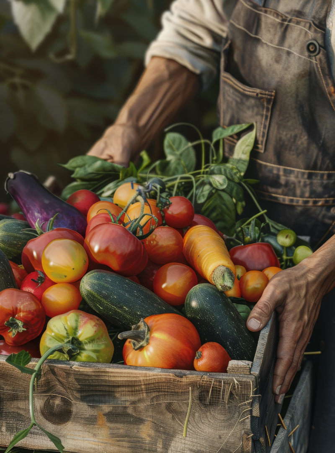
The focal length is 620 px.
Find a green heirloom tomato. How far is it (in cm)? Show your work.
Pixel: (78, 337)
Endpoints: (45, 330), (113, 346)
Span in the image = √((113 - 45)² + (346 - 330)²) = 70 px
Physical span ≈ 8.5 cm
Distance from the camera = focal length × physical span / span in the image = 620 × 8.5 / 70 = 75.3 cm
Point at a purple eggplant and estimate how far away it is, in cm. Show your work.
Pixel: (42, 203)
Endpoints: (6, 180), (84, 231)
Span in the image = √((84 - 6)² + (231 - 180)²) = 93 px
Physical span ≈ 13.8 cm
Distance from the camera = focal length × physical span / span in the image = 620 × 13.8 / 93 = 92.0 cm
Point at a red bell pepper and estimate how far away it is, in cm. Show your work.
Pixel: (254, 256)
Endpoints: (229, 254), (277, 258)
Span in the image = √((277 - 229)² + (258 - 254)²) = 48 px
Physical span ≈ 7.0 cm
Distance from the camera = focal length × physical span / span in the image = 620 × 7.0 / 48 = 90.4 cm
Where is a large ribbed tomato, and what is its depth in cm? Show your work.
Pixel: (163, 343)
Endpoints: (123, 347), (199, 338)
Span in the image = √((199 - 123)² + (347 - 338)²) = 77 px
Physical span ≈ 9.2 cm
Distance from the camera = focal length × physical span / span in the image = 620 × 9.2 / 77 = 74.1 cm
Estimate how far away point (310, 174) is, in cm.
108.0
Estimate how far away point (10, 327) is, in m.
0.76
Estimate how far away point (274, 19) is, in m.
1.01
